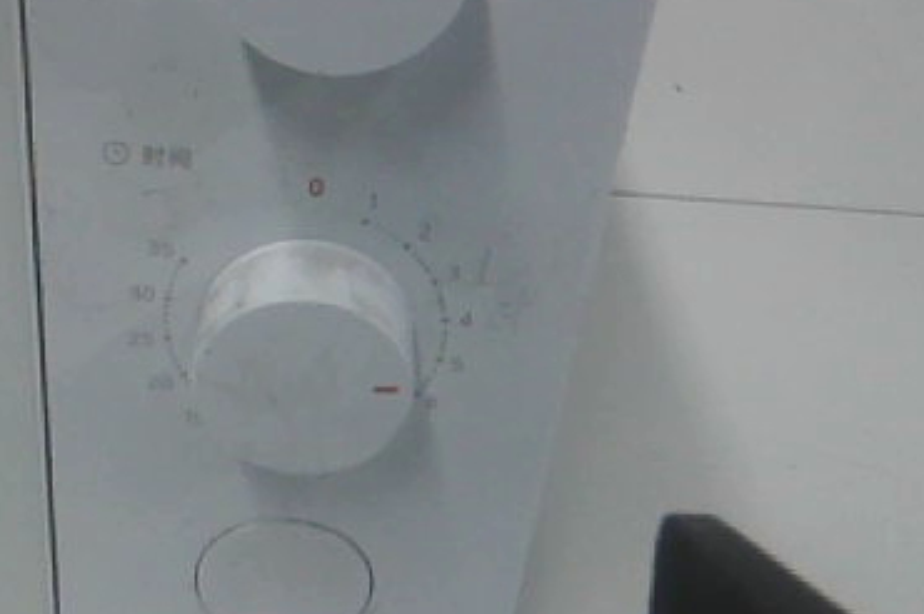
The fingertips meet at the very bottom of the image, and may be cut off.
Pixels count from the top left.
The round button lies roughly 134 mm from the fingertips.
